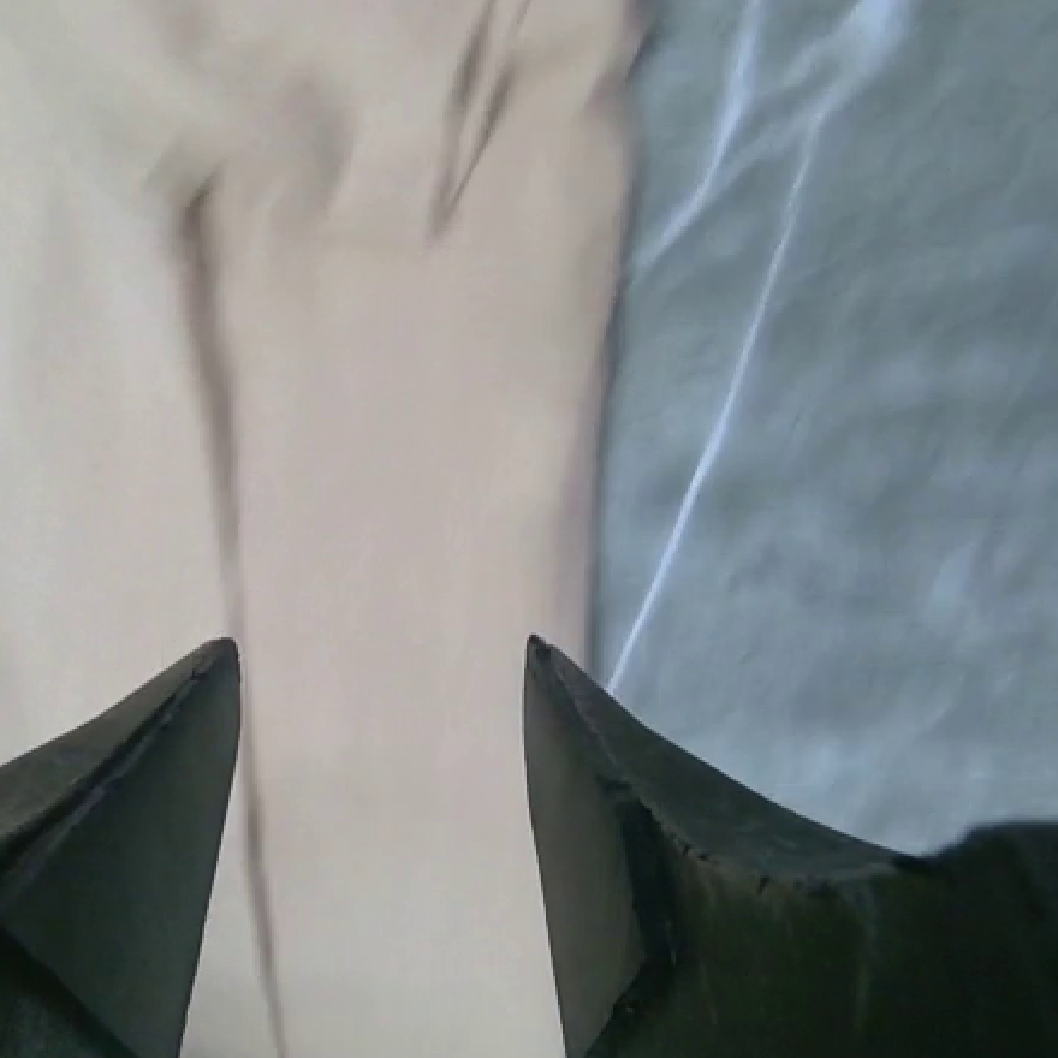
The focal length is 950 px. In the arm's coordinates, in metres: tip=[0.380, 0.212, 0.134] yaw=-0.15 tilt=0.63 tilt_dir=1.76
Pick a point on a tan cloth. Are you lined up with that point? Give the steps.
Tan cloth: pixel (244, 253)
Spot straight below the gripper: (503, 496)
Offset right in the image ≈ -0.072 m
Offset up in the image ≈ 0.065 m
Image right, in the arm's axes = (cos(yaw), sin(yaw)) = (cos(-0.15), sin(-0.15)) = (0.989, -0.149)
Image up, in the arm's axes = (-sin(yaw), cos(yaw)) = (0.149, 0.989)
Move = offset right × image right + offset up × image up = -0.072 × (0.989, -0.149) + 0.065 × (0.149, 0.989) = (-0.062, 0.075) m
Target = tip + move = (0.380, 0.212) + (-0.062, 0.075) = (0.318, 0.287) m
Length of the move = √((-0.062)² + 0.075²) = 0.097 m
Lined up (within 0.02 m)? 0.097 ≥ 0.02, so no
